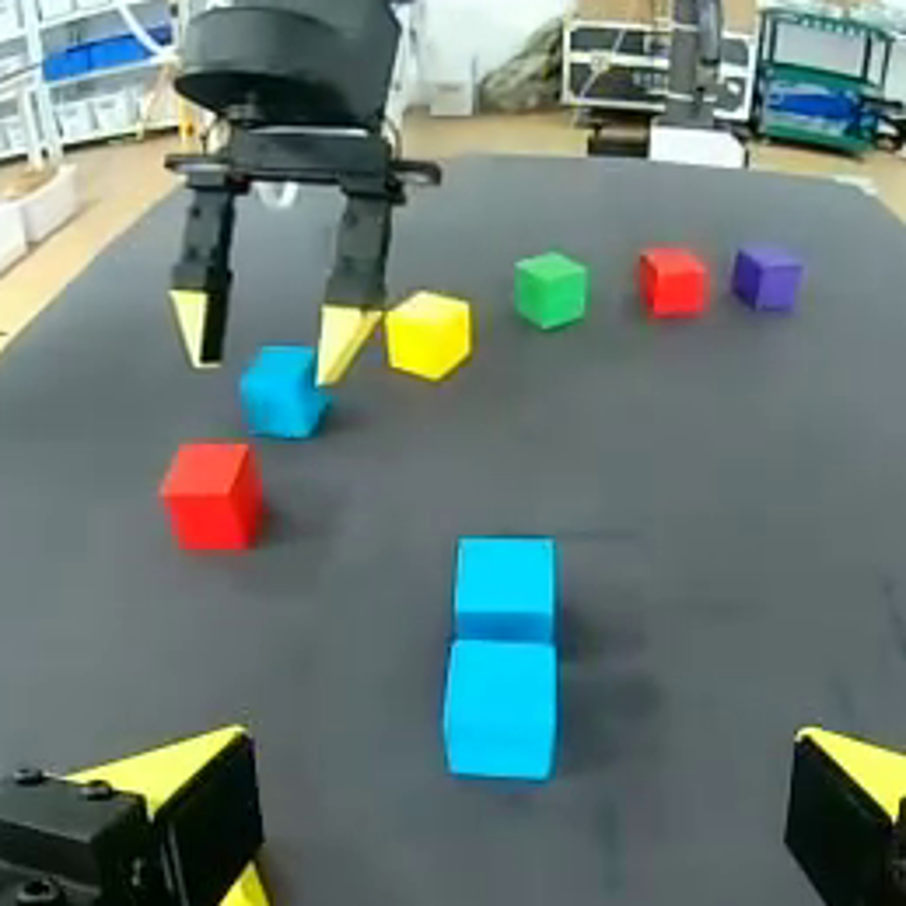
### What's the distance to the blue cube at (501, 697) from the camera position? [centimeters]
roughly 19.5 cm

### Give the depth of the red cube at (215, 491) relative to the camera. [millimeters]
roughly 253 mm

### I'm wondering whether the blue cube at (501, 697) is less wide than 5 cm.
yes

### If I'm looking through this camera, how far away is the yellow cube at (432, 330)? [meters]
roughly 0.348 m

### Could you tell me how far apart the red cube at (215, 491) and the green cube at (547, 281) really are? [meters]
roughly 0.213 m

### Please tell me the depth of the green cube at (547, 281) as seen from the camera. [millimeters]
roughly 388 mm

